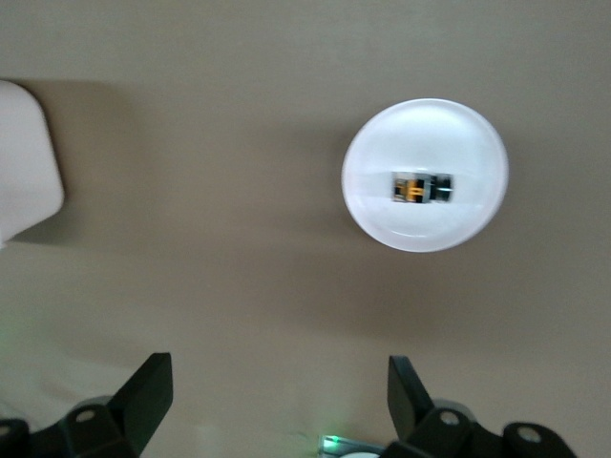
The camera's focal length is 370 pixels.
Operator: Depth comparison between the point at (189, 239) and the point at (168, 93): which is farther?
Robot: I think the point at (189, 239).
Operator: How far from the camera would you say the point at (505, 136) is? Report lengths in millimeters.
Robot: It's roughly 414 millimetres from the lens.
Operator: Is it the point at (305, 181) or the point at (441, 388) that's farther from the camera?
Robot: I think the point at (441, 388).
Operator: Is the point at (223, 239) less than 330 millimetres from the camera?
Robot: nope
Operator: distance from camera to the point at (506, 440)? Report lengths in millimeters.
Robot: Its depth is about 97 millimetres.
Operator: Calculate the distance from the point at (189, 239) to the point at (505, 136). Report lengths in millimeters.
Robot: The distance is about 439 millimetres.
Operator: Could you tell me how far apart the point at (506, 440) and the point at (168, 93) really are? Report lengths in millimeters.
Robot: I'd say 503 millimetres.
